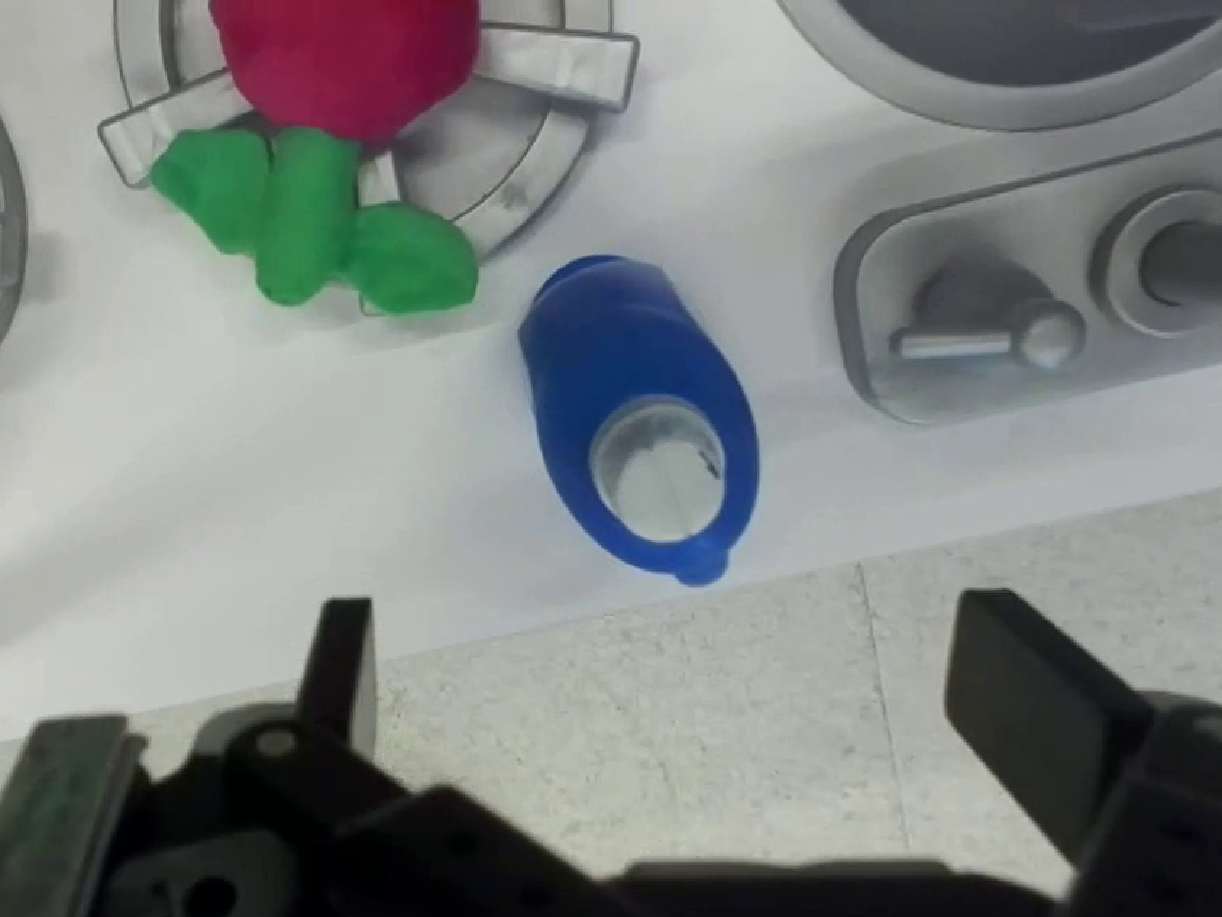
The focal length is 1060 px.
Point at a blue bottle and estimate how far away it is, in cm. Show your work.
Position in the image: (640, 400)
Endpoints: (551, 480), (728, 367)
Span in the image = √((728 - 551)² + (480 - 367)²) = 210 px
True span ≈ 4.1 cm
Distance = focal length × true span / span in the image = 1060 × 4.1 / 210 = 20.7 cm
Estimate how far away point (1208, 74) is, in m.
0.267
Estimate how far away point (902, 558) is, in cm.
72.9
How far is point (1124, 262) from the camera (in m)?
0.259
